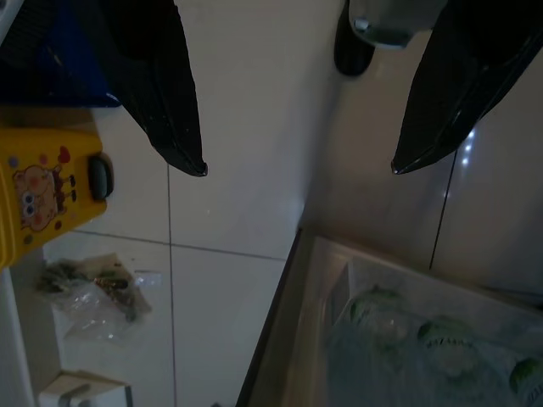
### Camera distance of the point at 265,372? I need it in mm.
268 millimetres

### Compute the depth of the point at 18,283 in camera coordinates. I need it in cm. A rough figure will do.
74 centimetres

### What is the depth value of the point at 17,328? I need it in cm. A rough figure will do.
75 centimetres

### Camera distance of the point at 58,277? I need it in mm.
774 millimetres

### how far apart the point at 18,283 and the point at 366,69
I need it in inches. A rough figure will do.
33 inches

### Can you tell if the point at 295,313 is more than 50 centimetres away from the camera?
no

